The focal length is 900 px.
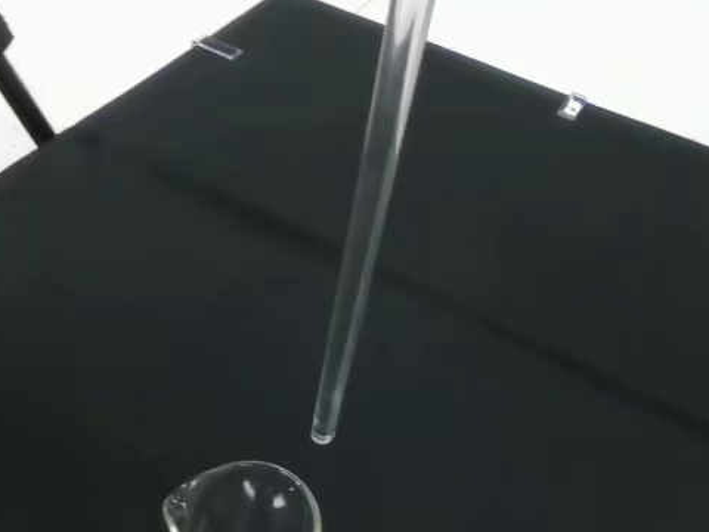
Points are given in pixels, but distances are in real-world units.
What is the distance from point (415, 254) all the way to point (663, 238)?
0.221 m

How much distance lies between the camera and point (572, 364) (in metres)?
0.651

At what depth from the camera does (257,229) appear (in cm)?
71.7

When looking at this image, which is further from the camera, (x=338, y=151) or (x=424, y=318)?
(x=338, y=151)

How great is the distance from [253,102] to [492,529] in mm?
469

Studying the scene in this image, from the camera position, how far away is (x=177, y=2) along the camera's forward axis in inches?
80.02

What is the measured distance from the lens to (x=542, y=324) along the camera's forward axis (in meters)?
0.677

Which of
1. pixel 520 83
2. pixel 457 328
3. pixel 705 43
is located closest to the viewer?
pixel 457 328

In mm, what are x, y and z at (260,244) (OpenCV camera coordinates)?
(-73, -17, 704)

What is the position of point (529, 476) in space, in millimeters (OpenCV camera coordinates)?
(112, 135, 577)

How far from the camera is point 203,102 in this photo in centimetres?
83.6

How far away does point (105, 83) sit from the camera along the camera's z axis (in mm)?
1793

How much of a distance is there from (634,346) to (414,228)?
0.643 feet

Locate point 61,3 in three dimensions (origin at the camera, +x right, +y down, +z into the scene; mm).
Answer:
(-631, -566, 1970)

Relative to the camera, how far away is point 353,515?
54.2 centimetres

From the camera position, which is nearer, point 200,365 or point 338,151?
point 200,365

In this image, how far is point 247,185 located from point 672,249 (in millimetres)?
361

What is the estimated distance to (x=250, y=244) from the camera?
70.3cm

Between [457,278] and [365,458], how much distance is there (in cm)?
18.7

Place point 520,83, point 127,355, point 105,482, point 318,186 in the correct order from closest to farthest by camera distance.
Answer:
point 105,482, point 127,355, point 318,186, point 520,83

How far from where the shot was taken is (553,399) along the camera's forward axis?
0.625 meters

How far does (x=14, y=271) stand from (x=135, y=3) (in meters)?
1.494
